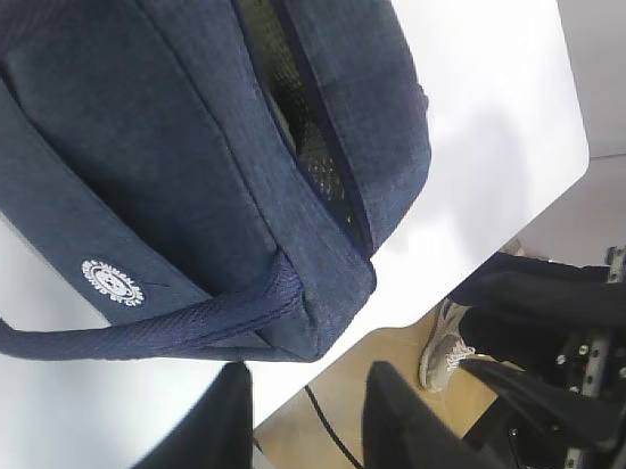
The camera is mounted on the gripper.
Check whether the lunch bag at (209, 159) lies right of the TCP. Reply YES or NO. NO
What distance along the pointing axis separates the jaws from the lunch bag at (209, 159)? 6.3 centimeters
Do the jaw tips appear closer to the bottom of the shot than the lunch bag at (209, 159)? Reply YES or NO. YES
